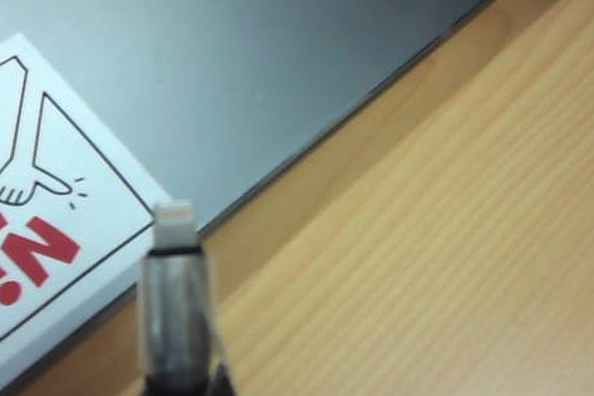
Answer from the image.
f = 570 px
Move the end effector until it points at the laptop @ (x=225, y=4) — how far in each direction, sideways and vertical?
0 mm to the right, 26 mm up

gripper pushed 270 mm where it points... still short of the laptop @ (x=225, y=4)?
no

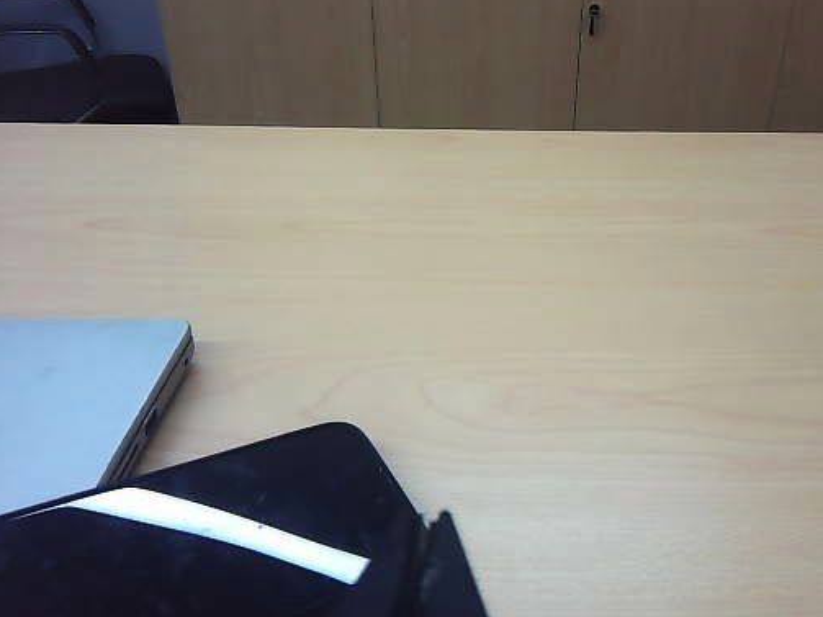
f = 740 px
Move the end effector until it points at the phone @ (x=233, y=545) — how far in each direction, sideways and vertical?
87 mm to the left, 145 mm down

gripper pushed 200 mm where it points... still short of the phone @ (x=233, y=545)?
no

